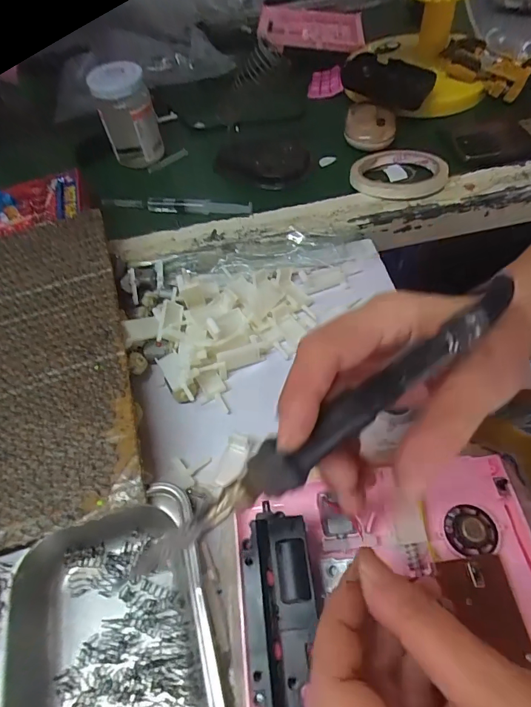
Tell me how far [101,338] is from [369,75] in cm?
47.8

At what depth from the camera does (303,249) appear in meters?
0.40

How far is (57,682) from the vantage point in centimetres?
23.2

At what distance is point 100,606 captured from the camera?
0.840 ft

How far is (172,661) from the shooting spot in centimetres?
23.7

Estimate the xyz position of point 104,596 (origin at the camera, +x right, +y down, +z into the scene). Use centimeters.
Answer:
(-10.1, 15.3, 25.9)

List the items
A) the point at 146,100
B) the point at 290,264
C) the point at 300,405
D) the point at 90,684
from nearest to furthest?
1. the point at 300,405
2. the point at 90,684
3. the point at 290,264
4. the point at 146,100

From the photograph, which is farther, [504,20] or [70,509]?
[504,20]

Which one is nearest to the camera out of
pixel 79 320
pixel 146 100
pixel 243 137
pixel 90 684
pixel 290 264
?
pixel 90 684

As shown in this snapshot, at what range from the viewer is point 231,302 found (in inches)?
14.40

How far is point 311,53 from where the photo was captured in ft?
2.03

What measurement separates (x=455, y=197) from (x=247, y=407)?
0.997 feet

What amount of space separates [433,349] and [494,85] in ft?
1.73

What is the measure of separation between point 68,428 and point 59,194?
0.872ft

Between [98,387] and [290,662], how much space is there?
200 mm

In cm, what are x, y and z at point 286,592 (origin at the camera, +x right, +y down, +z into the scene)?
(1.0, 11.6, 20.0)

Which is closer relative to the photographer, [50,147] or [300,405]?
[300,405]

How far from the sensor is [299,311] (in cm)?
36.7

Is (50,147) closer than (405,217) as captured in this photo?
No

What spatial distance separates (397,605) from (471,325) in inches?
4.40

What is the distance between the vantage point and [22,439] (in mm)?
269

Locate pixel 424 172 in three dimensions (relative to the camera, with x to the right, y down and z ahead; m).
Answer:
(0.176, -0.201, 0.456)

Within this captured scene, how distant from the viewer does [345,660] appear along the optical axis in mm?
145
